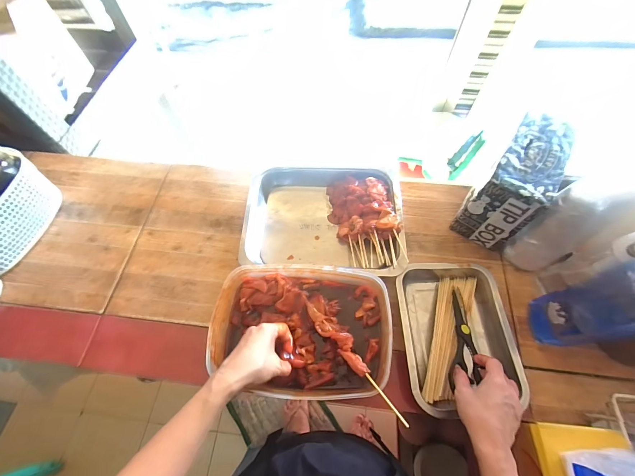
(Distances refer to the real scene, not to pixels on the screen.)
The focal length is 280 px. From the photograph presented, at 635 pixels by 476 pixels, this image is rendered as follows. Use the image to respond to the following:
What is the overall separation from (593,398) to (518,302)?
0.590ft

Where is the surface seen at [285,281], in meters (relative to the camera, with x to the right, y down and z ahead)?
(-0.057, 0.079, 0.512)

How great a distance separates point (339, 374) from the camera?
1.511ft

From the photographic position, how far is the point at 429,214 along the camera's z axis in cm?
64.5

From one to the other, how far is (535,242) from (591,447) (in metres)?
0.314

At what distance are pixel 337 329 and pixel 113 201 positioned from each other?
61.5cm

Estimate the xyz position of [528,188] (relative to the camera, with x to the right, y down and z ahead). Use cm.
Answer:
(35.1, -8.3, 47.1)

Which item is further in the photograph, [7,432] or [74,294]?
[7,432]

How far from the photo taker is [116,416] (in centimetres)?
123.0

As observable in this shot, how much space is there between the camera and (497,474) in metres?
0.333

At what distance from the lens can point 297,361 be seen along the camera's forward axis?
0.440 meters

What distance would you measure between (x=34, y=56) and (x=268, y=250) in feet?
2.512

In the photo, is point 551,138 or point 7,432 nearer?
point 551,138

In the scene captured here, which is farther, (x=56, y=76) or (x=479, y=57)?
(x=479, y=57)

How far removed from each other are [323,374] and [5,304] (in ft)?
2.191

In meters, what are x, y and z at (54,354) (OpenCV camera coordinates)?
(-0.486, 0.215, 0.525)

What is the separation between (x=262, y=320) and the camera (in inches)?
19.14

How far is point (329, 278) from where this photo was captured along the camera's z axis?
51.1 centimetres

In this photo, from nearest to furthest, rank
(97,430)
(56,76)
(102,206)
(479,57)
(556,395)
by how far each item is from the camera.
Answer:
(556,395) < (102,206) < (56,76) < (479,57) < (97,430)

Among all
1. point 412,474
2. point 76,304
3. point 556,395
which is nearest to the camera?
point 556,395

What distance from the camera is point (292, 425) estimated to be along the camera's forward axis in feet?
3.585

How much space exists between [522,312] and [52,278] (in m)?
0.957

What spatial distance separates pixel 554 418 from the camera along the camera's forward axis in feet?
1.559
